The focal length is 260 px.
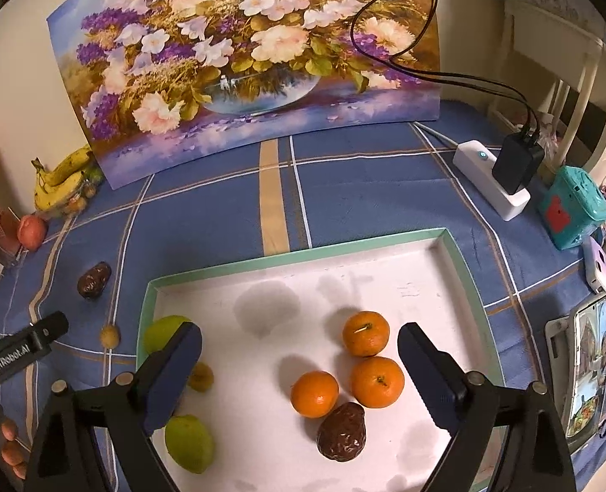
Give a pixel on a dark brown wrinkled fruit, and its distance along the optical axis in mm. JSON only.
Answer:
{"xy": [341, 432], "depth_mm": 136}

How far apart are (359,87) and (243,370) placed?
37.8 centimetres

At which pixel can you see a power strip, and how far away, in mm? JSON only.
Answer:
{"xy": [490, 180], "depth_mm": 242}

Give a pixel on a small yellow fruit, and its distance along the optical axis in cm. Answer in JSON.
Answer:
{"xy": [202, 377], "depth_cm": 17.5}

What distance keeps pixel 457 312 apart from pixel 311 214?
0.172 metres

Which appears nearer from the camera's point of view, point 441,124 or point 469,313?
point 469,313

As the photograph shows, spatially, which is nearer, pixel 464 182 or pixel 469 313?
pixel 469 313

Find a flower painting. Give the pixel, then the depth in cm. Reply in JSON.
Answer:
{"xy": [248, 58], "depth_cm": 27.3}

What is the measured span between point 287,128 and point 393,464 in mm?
414

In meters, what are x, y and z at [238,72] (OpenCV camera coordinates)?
(-0.086, -0.237, 0.285)

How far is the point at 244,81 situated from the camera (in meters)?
0.295

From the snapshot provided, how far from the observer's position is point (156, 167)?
1.193ft

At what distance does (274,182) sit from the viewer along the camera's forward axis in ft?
0.988

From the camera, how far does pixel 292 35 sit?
256 mm

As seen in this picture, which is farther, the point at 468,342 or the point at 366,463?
the point at 468,342

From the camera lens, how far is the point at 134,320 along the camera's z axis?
22.9cm

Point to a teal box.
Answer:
[572,209]

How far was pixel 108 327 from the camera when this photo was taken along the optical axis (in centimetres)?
20.8

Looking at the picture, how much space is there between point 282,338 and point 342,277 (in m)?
0.076

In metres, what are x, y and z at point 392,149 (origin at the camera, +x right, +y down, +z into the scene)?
(0.123, -0.133, 0.320)

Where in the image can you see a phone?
[585, 369]

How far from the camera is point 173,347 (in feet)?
0.263

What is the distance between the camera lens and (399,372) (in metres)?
0.152
